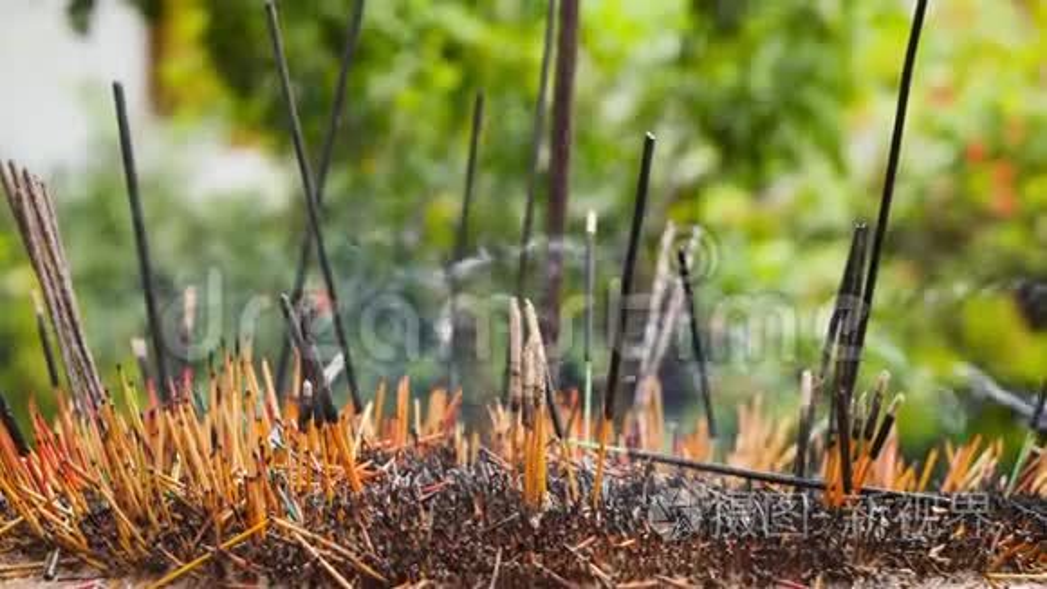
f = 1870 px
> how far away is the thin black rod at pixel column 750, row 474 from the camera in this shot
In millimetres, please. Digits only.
633
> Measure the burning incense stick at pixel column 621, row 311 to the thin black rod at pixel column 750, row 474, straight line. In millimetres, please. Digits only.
85
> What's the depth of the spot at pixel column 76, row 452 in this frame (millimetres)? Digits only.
669
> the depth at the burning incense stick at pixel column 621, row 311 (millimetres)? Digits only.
685
